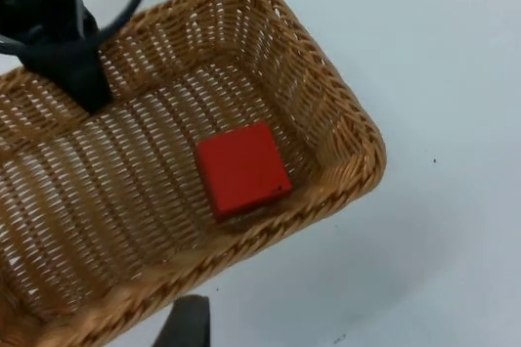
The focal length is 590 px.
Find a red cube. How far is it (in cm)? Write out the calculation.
Position in the image: (243, 173)
Endpoints: (203, 183), (279, 156)
Apparent span = sqrt((279 - 203)^2 + (183 - 156)^2) = 81 px
Actual span ≈ 6.0 cm
Depth = focal length * actual span / apparent span = 590 * 6.0 / 81 = 43.7 cm
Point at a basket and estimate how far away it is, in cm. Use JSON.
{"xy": [62, 222], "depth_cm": 48.2}
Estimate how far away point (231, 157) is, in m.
0.445
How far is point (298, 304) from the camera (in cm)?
46.6
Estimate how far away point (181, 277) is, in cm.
37.0
